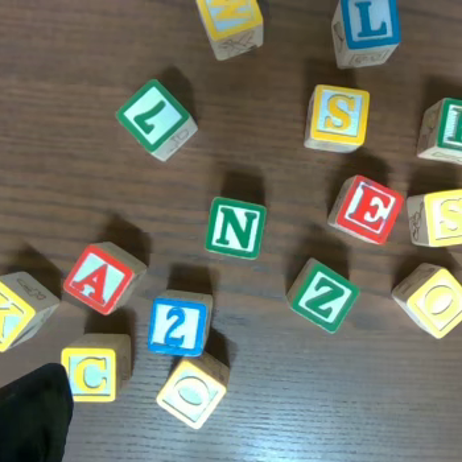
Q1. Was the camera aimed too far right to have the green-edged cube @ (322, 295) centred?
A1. no

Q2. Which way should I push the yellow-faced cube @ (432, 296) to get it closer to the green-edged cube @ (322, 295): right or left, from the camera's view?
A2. left

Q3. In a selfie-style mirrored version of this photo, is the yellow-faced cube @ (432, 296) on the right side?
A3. no

